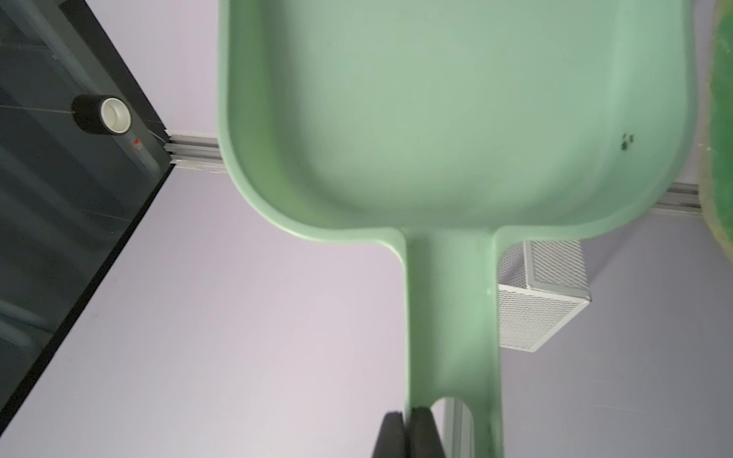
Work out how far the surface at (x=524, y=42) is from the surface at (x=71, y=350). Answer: about 649 mm
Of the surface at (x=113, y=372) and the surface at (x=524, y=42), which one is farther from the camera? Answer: the surface at (x=113, y=372)
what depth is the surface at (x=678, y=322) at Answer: about 407 mm
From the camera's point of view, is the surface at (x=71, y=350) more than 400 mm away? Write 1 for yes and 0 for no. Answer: 1
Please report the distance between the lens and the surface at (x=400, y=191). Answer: about 127 mm
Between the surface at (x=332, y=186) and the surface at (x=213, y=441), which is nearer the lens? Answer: the surface at (x=332, y=186)
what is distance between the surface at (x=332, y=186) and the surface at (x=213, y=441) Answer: about 421 mm
